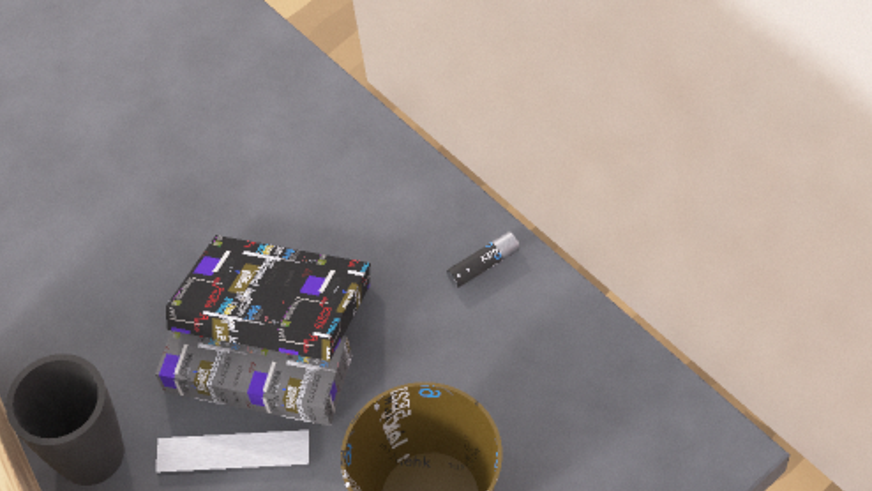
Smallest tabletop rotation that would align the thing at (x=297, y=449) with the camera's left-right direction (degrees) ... 2
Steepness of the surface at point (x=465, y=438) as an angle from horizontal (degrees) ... 76
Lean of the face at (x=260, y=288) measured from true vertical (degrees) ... 63
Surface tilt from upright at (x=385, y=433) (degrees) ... 13
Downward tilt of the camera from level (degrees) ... 58
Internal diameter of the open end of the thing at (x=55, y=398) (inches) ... 2.0
